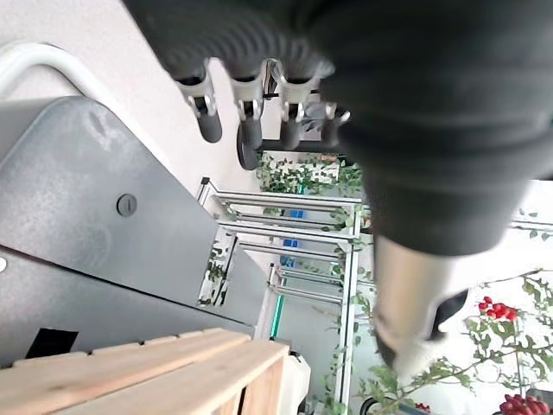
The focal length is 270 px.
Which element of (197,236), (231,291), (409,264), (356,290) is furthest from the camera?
(356,290)

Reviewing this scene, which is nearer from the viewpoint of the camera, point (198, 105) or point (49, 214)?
point (198, 105)

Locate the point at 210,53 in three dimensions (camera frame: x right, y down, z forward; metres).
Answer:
(-0.021, -0.049, 0.079)

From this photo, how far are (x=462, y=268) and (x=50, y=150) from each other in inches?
10.56

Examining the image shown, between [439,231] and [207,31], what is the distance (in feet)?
0.241

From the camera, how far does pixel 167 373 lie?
0.252 metres

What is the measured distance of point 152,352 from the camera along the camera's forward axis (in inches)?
11.56

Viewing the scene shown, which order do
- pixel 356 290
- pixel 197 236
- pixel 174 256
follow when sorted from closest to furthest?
pixel 174 256 → pixel 197 236 → pixel 356 290

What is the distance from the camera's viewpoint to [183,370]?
0.855ft

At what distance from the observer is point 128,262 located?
0.949ft

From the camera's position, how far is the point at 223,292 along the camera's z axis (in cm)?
53.3

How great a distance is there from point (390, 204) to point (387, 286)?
0.024m

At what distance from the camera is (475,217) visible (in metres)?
0.055

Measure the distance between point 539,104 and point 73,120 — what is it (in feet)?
0.929

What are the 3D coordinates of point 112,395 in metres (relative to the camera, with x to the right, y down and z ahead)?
(-0.118, 0.119, 0.190)

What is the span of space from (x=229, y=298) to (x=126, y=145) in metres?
0.375

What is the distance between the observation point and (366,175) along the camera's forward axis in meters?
0.066

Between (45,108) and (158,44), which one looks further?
(45,108)

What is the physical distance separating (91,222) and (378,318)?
0.258m

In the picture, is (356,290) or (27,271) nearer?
(27,271)

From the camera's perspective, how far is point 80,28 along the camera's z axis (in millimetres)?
659

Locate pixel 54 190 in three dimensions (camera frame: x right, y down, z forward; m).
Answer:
(-0.176, -0.026, 0.212)

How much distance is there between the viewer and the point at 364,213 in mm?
1076
